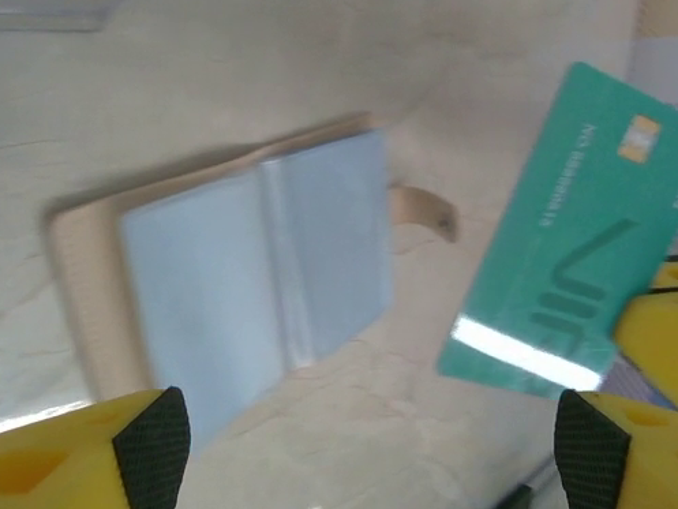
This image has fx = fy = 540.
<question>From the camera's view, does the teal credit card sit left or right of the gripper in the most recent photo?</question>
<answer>right</answer>
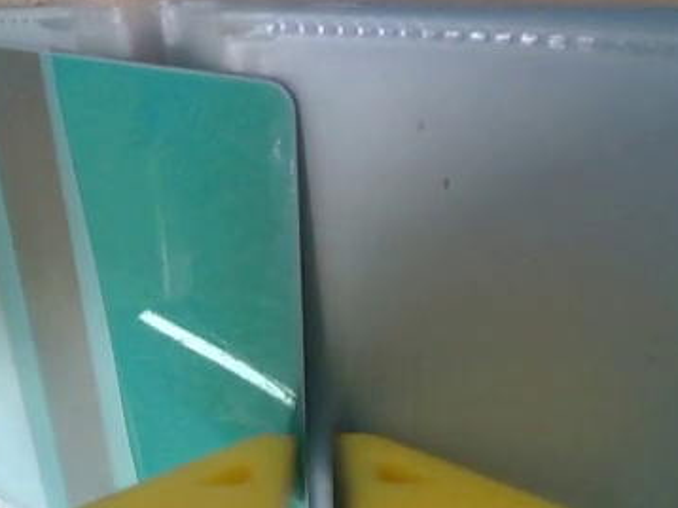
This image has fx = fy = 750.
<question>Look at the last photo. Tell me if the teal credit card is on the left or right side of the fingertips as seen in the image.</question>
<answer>left</answer>
